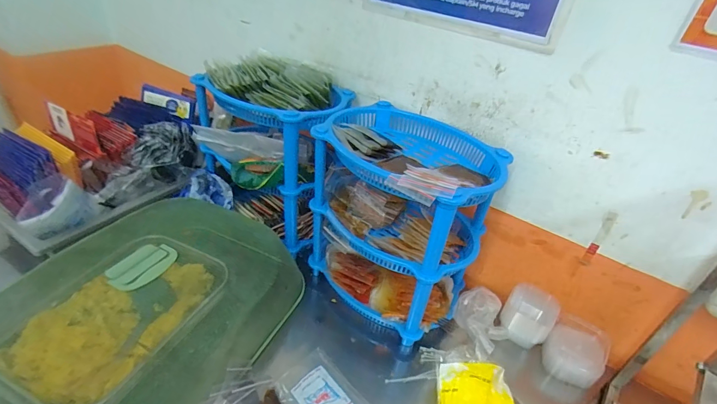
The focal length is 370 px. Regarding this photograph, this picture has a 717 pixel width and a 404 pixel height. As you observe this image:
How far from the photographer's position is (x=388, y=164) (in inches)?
22.41

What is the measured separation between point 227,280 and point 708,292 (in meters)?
0.672

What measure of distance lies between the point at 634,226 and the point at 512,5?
14.05 inches

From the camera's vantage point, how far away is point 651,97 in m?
0.459

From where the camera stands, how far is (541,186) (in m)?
0.585

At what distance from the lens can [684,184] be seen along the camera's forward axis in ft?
1.558

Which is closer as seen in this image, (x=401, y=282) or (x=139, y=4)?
(x=401, y=282)

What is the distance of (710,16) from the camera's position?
400 millimetres

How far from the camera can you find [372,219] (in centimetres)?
63.6

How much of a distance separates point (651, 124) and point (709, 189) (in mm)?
105

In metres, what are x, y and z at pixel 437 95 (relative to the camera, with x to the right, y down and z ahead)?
(0.133, -0.179, 0.623)

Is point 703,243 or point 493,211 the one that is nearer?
point 703,243

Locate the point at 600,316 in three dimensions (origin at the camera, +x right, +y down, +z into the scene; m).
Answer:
(0.403, 0.191, 0.620)

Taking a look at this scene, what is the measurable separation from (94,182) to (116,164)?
0.051 meters

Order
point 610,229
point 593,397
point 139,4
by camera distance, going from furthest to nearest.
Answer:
point 139,4 → point 593,397 → point 610,229

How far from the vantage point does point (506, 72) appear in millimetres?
545

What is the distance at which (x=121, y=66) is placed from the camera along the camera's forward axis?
130.3 cm

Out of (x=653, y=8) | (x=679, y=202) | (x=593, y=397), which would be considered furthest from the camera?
(x=593, y=397)

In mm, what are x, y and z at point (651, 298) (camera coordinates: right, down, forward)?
(437, 144, 555)

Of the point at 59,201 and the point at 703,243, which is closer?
the point at 703,243

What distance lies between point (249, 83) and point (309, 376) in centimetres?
50.2

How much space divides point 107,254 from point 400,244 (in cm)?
49.7

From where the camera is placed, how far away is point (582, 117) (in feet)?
1.684
